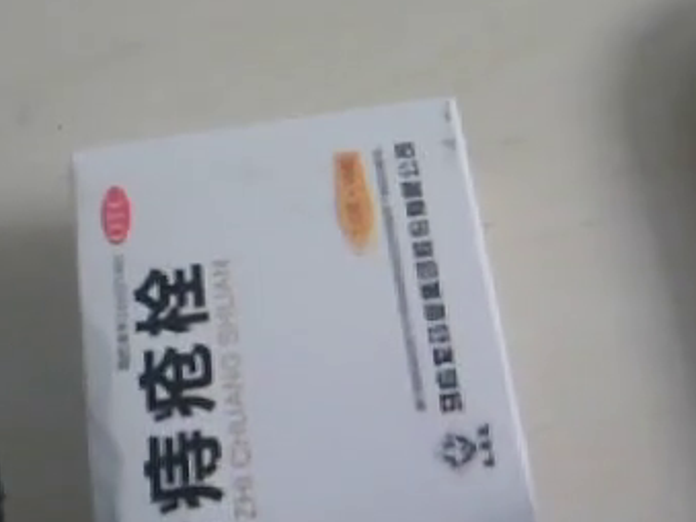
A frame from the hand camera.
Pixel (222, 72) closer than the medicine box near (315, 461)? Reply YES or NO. NO
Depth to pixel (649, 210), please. 17.3cm or so.
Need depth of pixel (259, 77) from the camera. 18.4cm or so.
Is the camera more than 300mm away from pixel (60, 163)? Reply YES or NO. NO
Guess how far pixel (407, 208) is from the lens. Around 14.3cm.
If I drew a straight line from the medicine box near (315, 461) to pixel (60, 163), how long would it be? Just about 8.0cm.
